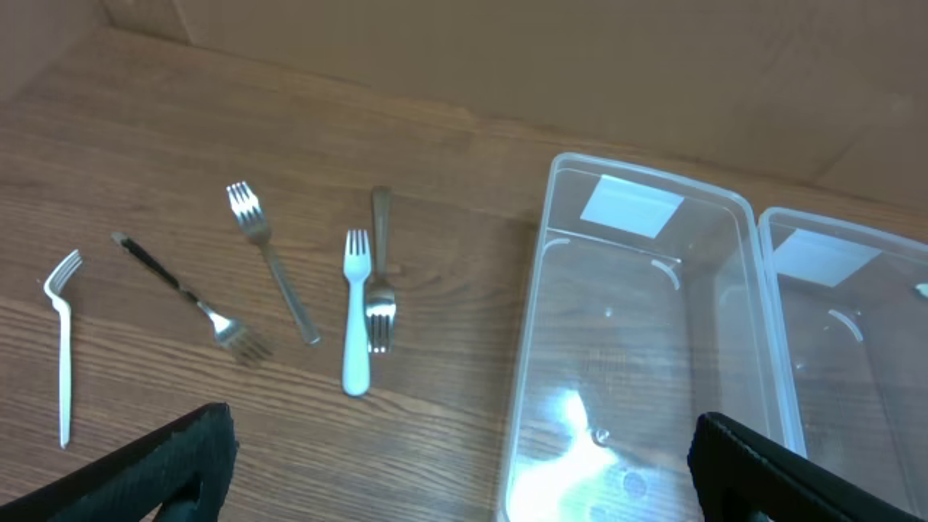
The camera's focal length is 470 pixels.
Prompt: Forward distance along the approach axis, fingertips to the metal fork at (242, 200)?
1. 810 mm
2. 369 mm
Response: 2

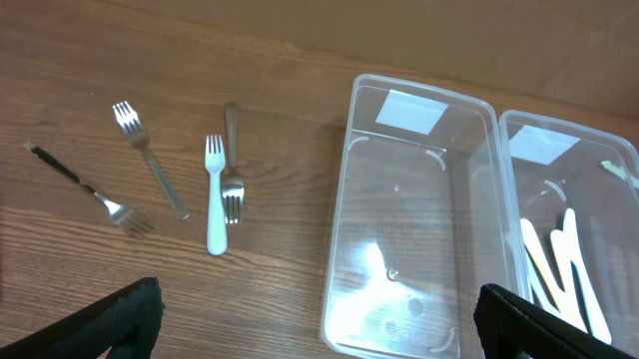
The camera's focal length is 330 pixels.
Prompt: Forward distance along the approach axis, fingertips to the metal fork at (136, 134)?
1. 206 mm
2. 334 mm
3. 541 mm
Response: 2

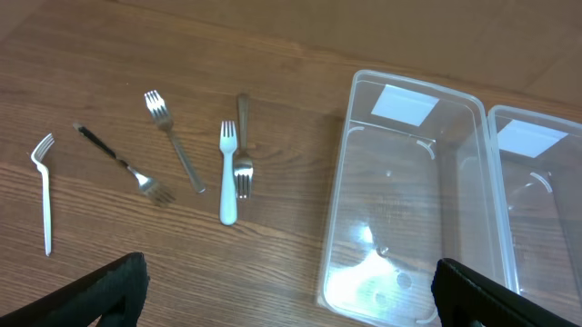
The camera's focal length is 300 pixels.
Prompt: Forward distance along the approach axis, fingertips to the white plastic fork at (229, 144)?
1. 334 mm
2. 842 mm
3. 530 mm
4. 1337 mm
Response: 1

